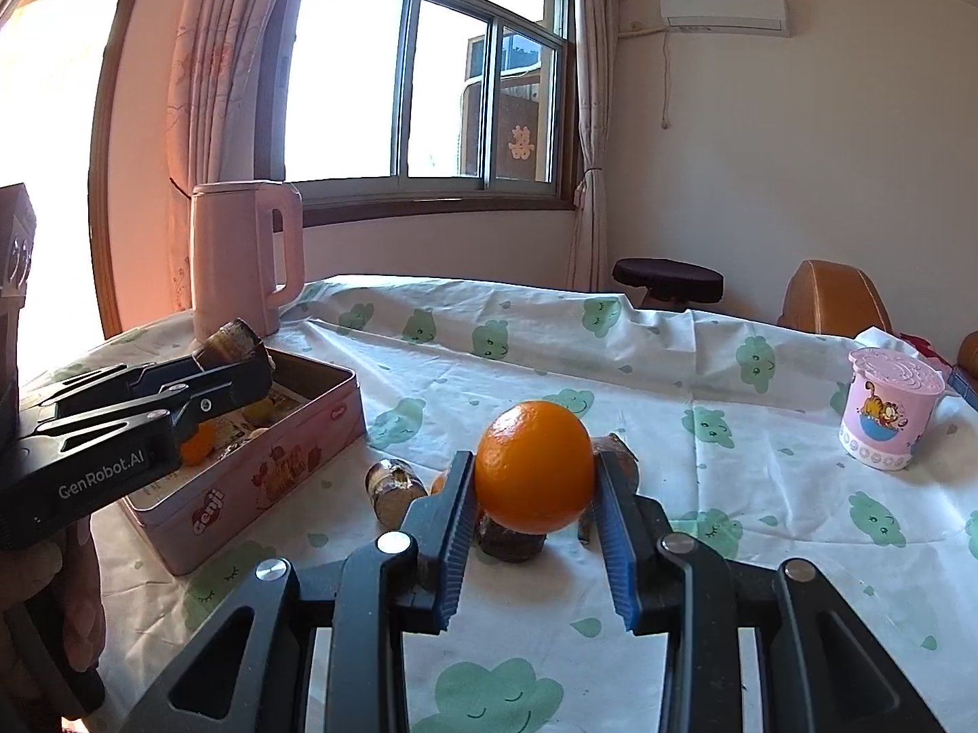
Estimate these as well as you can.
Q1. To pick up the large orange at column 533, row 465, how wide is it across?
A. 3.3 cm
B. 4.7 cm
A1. A. 3.3 cm

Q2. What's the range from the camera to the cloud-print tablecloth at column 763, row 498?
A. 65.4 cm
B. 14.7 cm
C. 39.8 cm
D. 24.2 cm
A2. D. 24.2 cm

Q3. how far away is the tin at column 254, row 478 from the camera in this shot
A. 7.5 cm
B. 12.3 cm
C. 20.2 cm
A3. C. 20.2 cm

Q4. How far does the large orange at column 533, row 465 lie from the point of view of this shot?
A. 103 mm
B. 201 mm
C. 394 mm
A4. A. 103 mm

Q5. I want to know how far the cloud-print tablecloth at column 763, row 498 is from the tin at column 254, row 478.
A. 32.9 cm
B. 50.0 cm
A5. A. 32.9 cm

